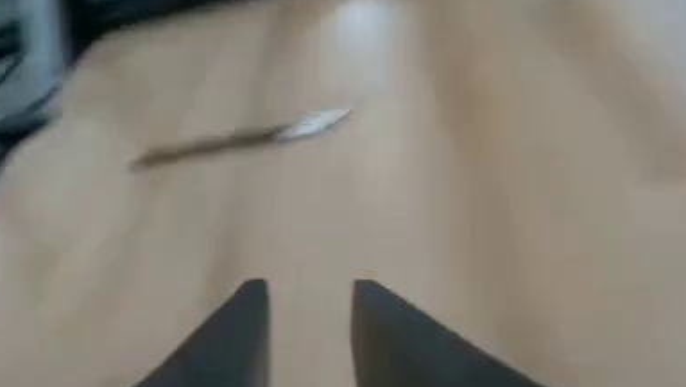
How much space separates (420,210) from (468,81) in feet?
0.37

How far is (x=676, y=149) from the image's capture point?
0.28m

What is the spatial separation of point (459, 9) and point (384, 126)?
145 millimetres

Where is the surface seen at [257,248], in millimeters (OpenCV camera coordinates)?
(-43, 27, 287)

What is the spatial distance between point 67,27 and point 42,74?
0.250 ft

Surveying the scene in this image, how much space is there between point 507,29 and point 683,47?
0.324ft

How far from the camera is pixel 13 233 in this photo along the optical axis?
339mm

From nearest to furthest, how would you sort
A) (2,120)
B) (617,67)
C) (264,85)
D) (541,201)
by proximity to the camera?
(541,201) → (617,67) → (264,85) → (2,120)

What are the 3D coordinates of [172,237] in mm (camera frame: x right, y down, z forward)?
(-93, 24, 305)

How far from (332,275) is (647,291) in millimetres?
121

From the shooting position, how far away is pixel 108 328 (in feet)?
0.86

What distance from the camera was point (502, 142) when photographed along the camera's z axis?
0.31 meters

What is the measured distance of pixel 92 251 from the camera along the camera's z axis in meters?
0.31

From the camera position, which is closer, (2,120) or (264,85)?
(264,85)

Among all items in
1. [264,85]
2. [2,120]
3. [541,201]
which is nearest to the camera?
[541,201]

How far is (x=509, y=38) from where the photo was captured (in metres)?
0.39

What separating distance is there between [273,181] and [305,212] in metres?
0.04

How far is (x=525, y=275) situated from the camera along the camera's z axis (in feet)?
0.81

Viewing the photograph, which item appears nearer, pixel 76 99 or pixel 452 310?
pixel 452 310

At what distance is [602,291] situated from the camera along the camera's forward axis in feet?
0.77

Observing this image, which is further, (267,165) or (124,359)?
(267,165)

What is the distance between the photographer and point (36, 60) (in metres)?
0.49

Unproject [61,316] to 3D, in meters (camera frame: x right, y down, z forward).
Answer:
(-0.142, 0.062, 0.275)
